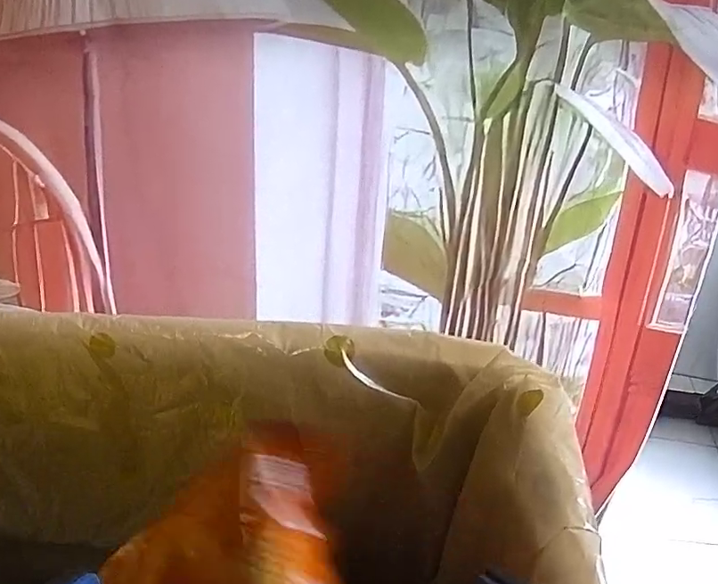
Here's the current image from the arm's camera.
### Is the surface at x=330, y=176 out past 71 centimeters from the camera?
No.

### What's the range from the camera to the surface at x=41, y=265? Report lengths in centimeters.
44.8 centimeters.

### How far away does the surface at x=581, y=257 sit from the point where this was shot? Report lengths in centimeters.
50.0 centimeters.

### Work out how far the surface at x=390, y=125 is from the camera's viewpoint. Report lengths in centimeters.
44.5 centimeters.

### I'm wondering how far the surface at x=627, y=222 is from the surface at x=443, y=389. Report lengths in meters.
0.345 meters.

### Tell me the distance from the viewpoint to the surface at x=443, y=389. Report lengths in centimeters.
22.3 centimeters.

